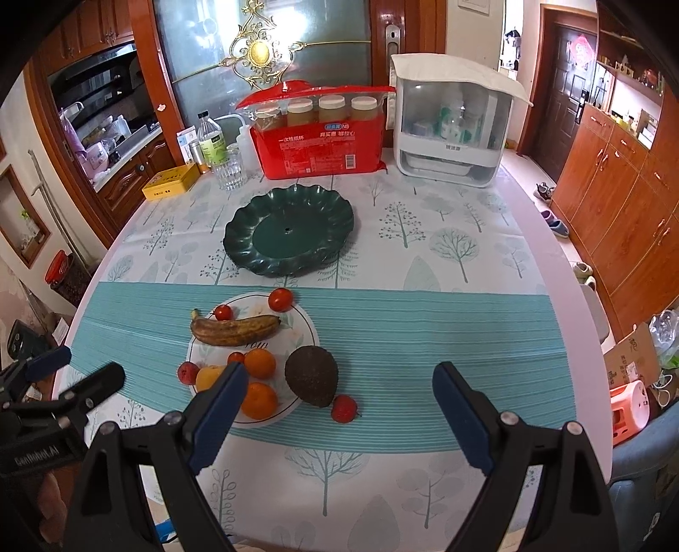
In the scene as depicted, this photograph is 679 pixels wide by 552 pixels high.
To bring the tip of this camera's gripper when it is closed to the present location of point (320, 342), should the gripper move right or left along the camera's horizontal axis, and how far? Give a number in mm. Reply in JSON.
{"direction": "left", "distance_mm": 29}

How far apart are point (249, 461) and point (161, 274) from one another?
392 millimetres

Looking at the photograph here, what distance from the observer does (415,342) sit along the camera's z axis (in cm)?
33.5

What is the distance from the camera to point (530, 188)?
180.7cm

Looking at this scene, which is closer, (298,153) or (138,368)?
(138,368)

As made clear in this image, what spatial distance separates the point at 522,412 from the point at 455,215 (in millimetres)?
386

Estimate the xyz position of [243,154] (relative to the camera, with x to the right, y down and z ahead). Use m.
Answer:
(-0.258, -0.367, 0.586)

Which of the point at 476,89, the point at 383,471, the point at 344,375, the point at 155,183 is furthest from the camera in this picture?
the point at 155,183

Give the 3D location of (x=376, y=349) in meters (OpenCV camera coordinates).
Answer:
(0.047, 0.075, 0.334)

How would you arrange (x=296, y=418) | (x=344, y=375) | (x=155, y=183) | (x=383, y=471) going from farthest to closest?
(x=155, y=183) → (x=344, y=375) → (x=296, y=418) → (x=383, y=471)

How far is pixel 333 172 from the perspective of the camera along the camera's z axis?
1.882ft

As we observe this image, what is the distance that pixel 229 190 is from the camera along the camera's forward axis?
58.4 cm

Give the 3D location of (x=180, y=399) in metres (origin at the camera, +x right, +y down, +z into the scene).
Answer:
(-0.231, 0.154, 0.297)

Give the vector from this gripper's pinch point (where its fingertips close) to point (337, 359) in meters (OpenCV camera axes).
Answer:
(-0.005, 0.051, 0.199)

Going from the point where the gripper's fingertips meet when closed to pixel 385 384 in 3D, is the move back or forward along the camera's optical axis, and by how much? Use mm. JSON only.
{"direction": "forward", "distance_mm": 177}

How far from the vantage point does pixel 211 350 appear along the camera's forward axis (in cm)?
34.2

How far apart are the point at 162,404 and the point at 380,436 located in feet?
1.021

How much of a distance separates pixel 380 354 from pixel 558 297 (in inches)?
14.05

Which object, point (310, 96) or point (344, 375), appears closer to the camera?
point (344, 375)

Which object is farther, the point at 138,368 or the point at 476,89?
the point at 476,89

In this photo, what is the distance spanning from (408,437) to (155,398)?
1.189 ft

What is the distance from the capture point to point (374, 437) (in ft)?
0.883

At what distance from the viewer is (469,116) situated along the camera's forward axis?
0.408 metres

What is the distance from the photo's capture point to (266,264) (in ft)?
1.348

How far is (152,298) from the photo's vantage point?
1.321ft

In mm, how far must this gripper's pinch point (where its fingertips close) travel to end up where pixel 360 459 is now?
202

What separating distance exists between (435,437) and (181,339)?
390 millimetres
